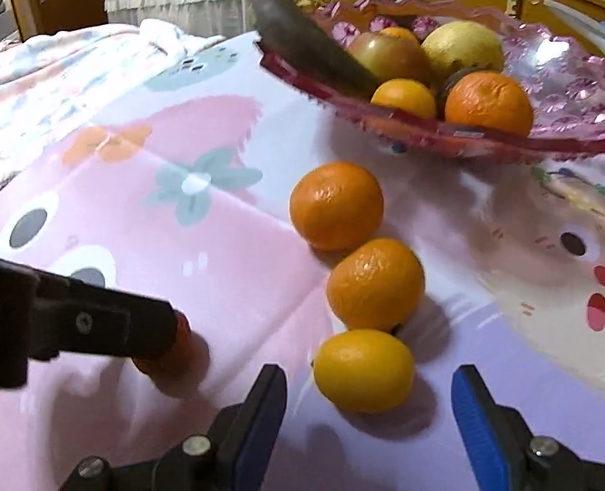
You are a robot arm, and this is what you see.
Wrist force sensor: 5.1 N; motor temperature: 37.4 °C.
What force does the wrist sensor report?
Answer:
It reports 5.1 N.
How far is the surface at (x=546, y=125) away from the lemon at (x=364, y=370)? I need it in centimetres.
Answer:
24.2
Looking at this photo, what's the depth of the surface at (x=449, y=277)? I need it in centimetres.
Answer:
17.3
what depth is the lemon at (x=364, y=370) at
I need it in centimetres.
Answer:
12.1
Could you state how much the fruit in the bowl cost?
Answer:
The photo cannot show its cost.
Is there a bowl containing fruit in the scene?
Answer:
Yes, there is.
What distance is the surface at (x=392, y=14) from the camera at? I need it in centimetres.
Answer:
30.9
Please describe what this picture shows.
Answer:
The picture shows two orange citrus fruits and a yellow one lined up on a pastel cartoon-patterned cloth between dark gripper fingers, with a pink bowl of fruit behind them.
